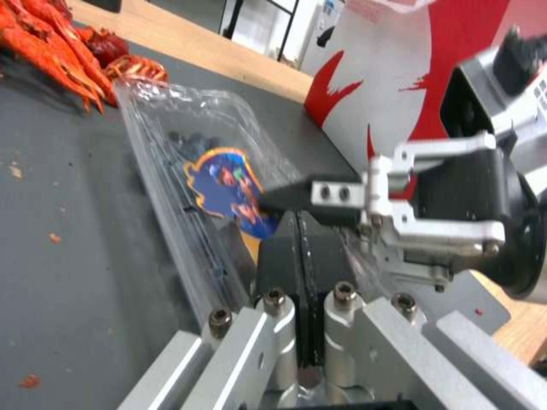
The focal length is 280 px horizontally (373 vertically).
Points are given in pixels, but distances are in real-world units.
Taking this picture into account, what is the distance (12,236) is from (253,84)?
35.7 centimetres

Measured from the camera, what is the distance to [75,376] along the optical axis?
0.099 meters

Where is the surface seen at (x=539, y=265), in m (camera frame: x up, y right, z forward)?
(-0.022, 0.141, 0.142)

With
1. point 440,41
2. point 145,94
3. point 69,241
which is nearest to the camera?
point 69,241

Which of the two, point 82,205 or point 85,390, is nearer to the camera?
point 85,390

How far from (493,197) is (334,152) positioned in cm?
27.7

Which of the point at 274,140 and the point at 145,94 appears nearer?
the point at 145,94

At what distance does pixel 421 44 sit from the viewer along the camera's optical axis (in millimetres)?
309

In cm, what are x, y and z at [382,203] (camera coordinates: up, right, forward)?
(0.2, 6.0, 14.8)

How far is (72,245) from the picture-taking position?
13.0 cm

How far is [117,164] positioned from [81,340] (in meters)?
0.099

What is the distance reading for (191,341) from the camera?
0.270ft

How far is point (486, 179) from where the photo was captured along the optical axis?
5.17 inches

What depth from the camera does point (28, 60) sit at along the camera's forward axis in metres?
0.187

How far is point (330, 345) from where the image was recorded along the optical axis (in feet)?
0.311

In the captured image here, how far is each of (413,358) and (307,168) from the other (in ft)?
0.850

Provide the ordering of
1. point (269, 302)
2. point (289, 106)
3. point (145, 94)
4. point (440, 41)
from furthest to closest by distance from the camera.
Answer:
point (289, 106)
point (440, 41)
point (145, 94)
point (269, 302)

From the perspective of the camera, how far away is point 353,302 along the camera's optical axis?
0.305 feet

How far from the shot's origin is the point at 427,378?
6.4 centimetres

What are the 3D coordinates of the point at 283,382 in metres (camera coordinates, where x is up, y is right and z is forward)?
(-0.047, 0.005, 0.100)

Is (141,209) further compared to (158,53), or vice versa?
(158,53)

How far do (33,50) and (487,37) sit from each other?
14.84 inches

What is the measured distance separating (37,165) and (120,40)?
147 mm
